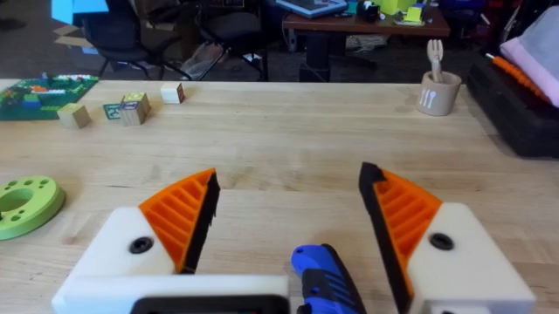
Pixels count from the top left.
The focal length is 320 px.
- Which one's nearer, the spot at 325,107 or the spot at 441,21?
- The spot at 325,107.
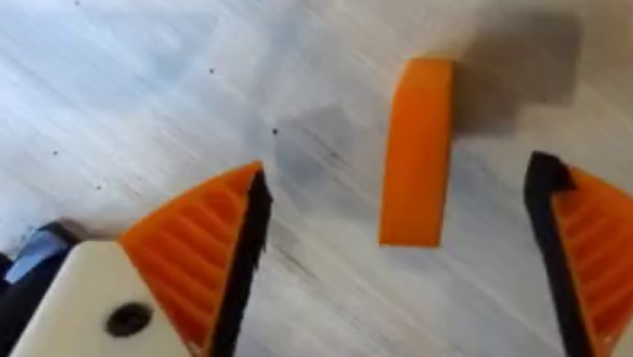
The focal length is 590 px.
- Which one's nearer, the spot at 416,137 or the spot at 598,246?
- The spot at 598,246.
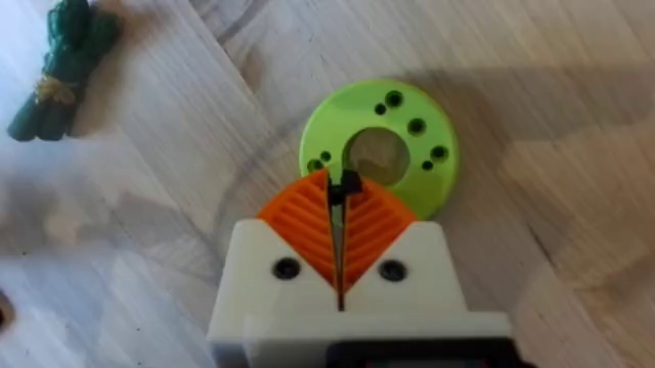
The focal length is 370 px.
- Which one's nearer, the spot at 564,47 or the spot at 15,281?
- The spot at 564,47.
